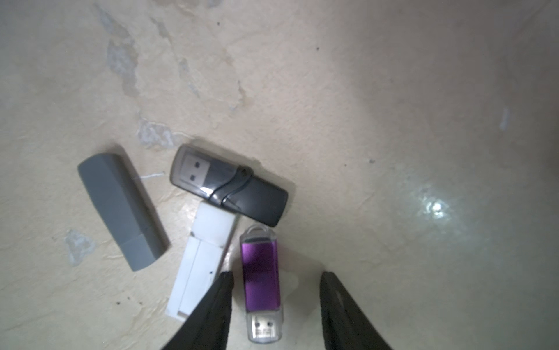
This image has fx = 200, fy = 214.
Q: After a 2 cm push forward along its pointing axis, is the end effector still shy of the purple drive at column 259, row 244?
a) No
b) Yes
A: a) No
